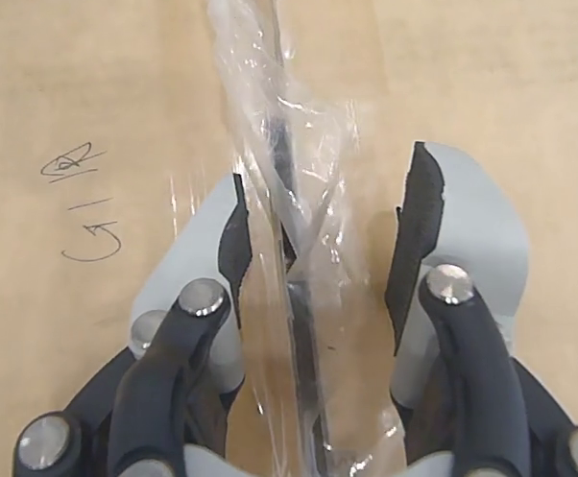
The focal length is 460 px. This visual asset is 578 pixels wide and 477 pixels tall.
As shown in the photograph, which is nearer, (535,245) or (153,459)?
(153,459)

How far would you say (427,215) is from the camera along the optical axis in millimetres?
95

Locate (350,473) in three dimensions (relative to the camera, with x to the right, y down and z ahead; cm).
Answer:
(1.7, 6.6, 13.3)

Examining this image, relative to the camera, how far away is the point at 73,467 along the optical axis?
0.232 ft

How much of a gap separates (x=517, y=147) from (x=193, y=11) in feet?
0.381

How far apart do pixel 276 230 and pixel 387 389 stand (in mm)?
56

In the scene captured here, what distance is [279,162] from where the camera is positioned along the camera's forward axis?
14.2 centimetres

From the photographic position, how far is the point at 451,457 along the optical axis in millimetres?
64

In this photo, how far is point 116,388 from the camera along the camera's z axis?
8.4 centimetres

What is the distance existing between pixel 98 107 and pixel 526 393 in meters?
0.136

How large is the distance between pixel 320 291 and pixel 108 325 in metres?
0.060

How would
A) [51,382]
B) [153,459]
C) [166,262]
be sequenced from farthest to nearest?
[51,382] > [166,262] > [153,459]

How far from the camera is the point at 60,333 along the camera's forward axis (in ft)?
0.443

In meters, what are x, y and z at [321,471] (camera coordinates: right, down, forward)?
(0.008, 0.065, 0.133)

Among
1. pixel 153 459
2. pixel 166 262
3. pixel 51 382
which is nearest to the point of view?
pixel 153 459

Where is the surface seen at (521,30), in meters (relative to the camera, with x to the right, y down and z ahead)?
(0.082, -0.073, 0.149)

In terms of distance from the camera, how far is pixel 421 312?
8.0cm

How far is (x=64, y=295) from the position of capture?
0.448 ft

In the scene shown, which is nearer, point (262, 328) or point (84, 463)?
point (84, 463)

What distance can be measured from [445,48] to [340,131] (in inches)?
1.93

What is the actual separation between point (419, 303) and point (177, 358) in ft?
0.136

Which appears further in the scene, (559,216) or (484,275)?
(559,216)

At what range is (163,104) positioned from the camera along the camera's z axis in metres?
0.143
